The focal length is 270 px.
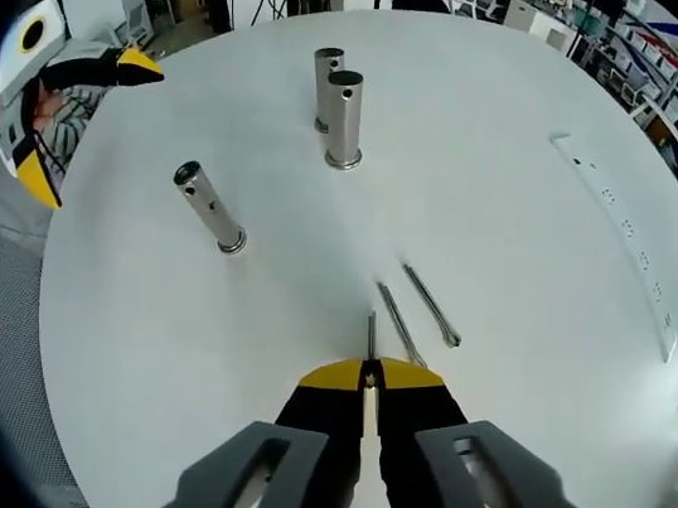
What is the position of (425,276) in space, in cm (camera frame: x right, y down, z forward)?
(4.7, 1.3, 14.2)

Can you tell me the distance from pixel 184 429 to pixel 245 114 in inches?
9.49

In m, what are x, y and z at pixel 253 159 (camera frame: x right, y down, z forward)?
(-0.063, -0.068, 0.179)

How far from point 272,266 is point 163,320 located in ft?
0.255

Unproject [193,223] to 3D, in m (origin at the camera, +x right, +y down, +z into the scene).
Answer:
(-0.097, -0.019, 0.157)

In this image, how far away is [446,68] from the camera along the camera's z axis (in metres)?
0.247

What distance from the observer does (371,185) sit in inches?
6.59

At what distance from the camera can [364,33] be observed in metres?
0.292

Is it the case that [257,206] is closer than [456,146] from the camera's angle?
Yes

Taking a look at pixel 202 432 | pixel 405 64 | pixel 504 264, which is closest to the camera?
pixel 202 432

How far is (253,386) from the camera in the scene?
0.119 meters

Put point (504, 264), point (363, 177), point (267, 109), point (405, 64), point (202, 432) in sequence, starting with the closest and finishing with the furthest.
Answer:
1. point (202, 432)
2. point (504, 264)
3. point (363, 177)
4. point (267, 109)
5. point (405, 64)

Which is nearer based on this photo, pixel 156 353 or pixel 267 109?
pixel 156 353

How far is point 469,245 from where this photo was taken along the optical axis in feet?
0.491

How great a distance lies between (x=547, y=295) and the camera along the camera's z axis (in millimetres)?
134

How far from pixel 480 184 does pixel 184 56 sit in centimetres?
46.9

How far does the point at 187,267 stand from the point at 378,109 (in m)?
0.193

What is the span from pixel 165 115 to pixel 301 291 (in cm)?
25.0

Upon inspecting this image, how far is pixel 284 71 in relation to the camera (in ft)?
0.776

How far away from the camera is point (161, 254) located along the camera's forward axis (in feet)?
0.487

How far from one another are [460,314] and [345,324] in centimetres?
6.2

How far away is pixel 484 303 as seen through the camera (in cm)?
13.5
